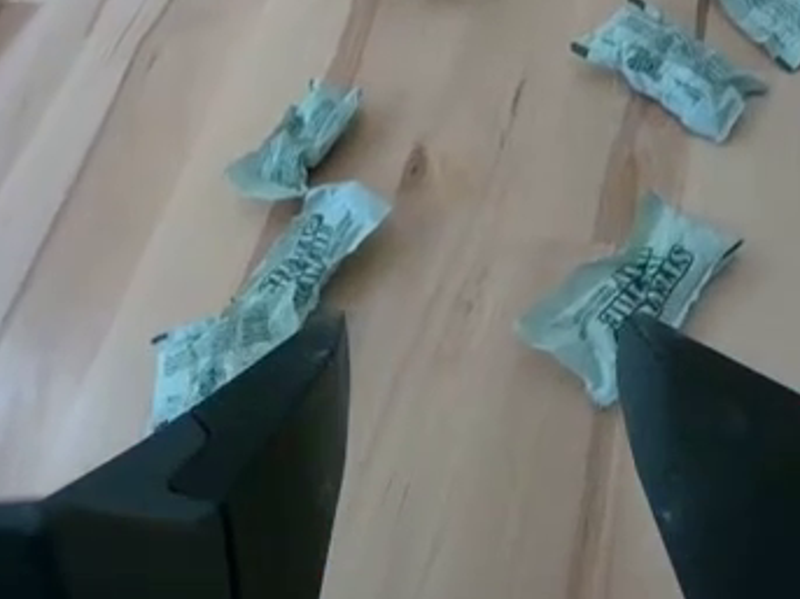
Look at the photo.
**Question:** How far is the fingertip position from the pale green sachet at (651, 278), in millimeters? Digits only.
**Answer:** 99

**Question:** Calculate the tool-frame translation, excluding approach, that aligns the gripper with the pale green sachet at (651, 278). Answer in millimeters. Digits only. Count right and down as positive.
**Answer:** 50, 26

